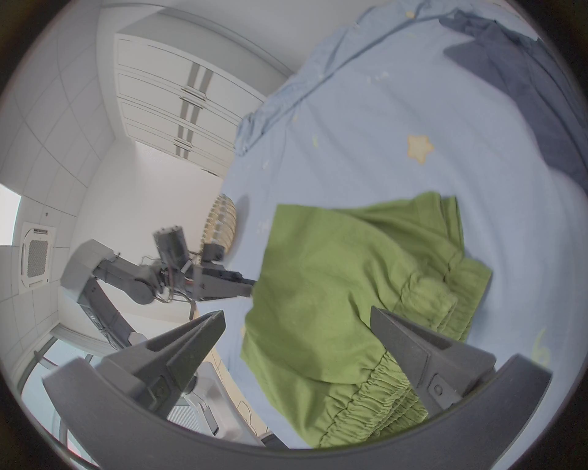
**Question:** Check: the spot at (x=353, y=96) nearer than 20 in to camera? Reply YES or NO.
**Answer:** YES

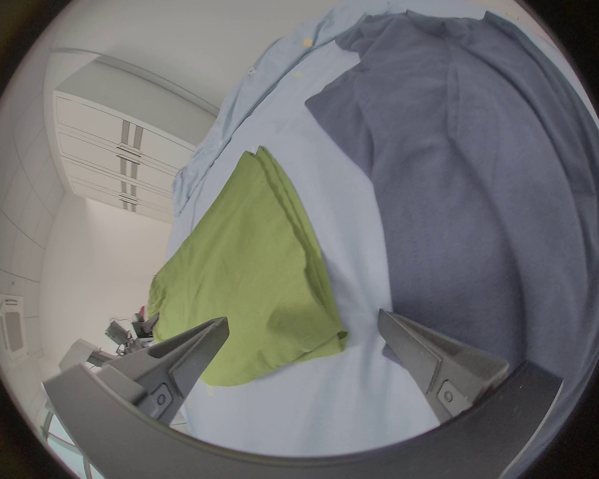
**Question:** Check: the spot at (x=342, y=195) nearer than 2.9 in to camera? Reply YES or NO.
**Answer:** NO

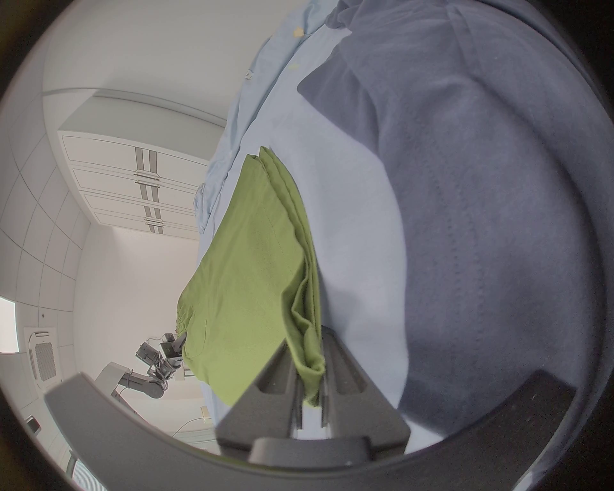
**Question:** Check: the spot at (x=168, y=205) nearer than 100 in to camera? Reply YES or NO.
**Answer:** YES

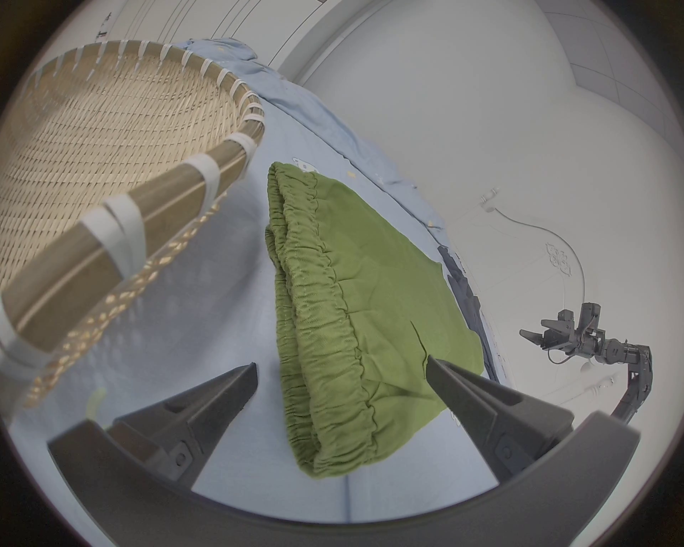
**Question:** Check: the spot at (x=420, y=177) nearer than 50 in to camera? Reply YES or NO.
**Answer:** NO

